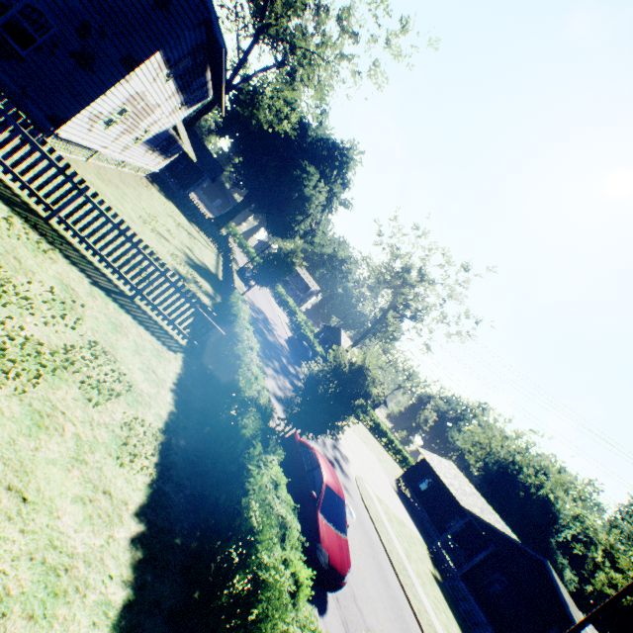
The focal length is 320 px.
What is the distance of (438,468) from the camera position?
35.0 metres

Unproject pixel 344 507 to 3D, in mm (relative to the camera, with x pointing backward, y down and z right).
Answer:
(-10398, 6288, 926)

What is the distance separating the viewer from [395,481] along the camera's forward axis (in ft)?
121

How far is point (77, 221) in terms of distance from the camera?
9625mm

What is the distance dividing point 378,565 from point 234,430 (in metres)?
11.3

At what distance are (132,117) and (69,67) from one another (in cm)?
399

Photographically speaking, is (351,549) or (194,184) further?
(194,184)

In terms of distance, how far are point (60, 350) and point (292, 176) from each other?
44.4 m

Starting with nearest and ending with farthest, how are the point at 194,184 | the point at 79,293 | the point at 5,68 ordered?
the point at 79,293
the point at 5,68
the point at 194,184

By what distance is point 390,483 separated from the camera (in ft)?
107

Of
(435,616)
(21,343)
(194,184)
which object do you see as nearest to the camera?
(21,343)

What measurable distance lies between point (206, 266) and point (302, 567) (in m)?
23.2

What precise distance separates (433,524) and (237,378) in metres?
31.8

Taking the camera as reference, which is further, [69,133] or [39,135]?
[69,133]

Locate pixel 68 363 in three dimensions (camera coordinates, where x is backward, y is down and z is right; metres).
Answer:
(-6.41, 0.95, -5.02)

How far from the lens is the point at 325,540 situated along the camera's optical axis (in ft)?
28.5

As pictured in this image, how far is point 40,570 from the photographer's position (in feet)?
12.6

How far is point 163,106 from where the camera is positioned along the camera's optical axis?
16750 mm

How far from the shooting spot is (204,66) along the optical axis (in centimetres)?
1581

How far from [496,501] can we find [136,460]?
65.1 metres

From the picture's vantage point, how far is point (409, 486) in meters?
35.5

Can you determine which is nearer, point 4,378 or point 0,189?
point 4,378

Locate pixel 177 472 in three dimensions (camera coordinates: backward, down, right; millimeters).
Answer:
(-7016, 3453, -3080)
